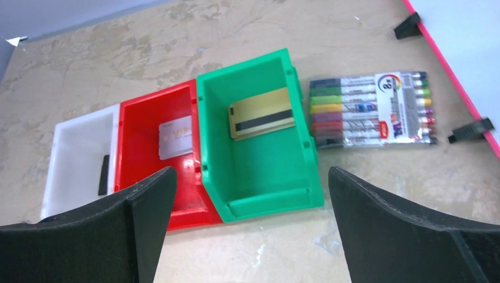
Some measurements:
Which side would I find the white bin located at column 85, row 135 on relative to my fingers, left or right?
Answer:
Left.
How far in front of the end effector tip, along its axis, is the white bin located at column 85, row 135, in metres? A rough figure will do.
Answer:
0.18 m.
